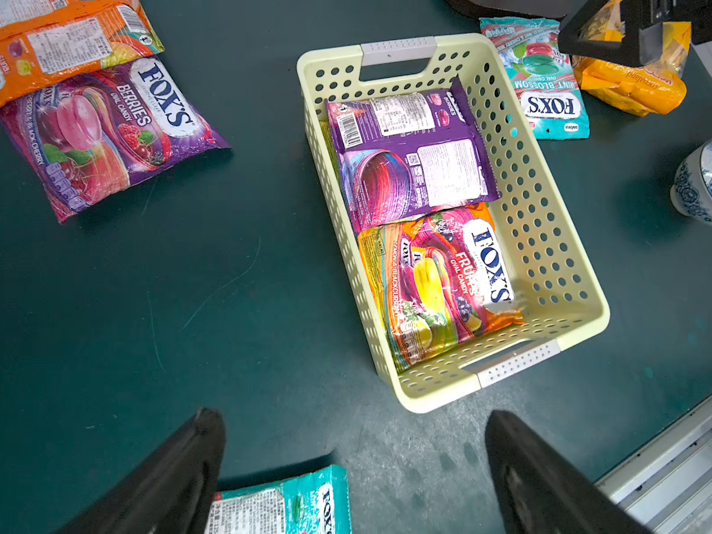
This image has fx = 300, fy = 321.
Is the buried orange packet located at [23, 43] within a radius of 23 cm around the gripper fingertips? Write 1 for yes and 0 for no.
0
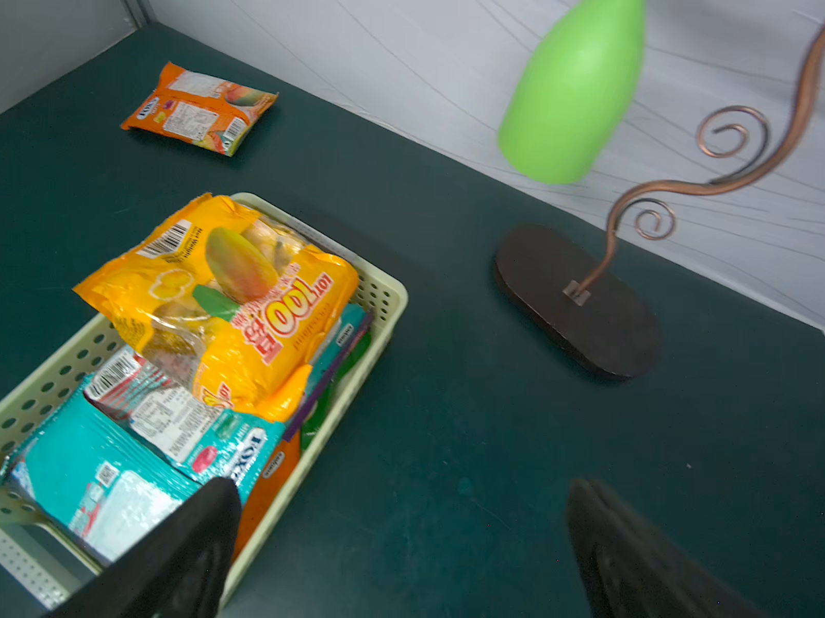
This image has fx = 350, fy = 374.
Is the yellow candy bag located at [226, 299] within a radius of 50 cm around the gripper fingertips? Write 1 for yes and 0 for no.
1
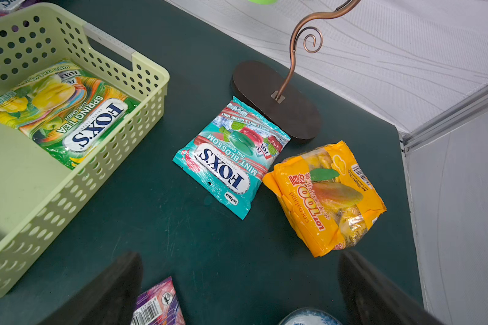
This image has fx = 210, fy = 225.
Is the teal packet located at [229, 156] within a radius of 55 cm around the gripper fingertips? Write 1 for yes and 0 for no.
1
